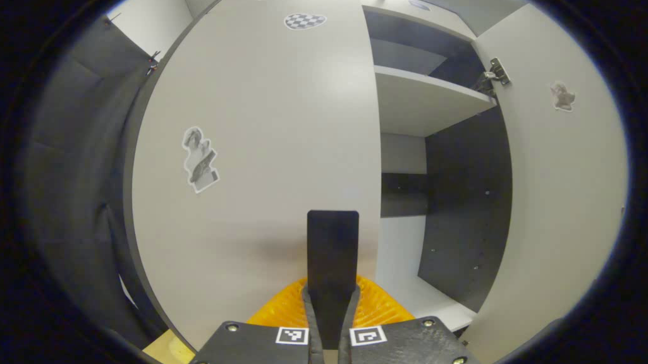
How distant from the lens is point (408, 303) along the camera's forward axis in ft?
1.209

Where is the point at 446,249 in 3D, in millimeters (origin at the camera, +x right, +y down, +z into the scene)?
(299, 189, 405)

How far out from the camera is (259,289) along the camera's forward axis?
0.152 metres

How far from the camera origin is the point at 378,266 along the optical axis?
0.501m

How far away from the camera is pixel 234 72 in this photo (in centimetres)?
16.8

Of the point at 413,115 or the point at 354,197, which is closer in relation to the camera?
the point at 354,197

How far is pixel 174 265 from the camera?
0.150 metres

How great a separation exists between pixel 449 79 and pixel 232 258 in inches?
21.95

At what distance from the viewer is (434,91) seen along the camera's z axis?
0.251 metres

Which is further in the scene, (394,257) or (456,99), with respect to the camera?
(394,257)

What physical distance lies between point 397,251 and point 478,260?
0.247 m

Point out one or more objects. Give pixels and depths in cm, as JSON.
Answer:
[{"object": "shelves", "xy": [423, 100], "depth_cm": 29.3}]

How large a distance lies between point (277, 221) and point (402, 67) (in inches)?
20.26

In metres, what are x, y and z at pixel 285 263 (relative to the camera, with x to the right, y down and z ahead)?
(-0.032, 0.078, 0.154)

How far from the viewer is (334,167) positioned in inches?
6.33

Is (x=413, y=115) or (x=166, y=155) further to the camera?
(x=413, y=115)

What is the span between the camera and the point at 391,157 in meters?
0.502

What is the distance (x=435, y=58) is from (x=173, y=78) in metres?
0.517
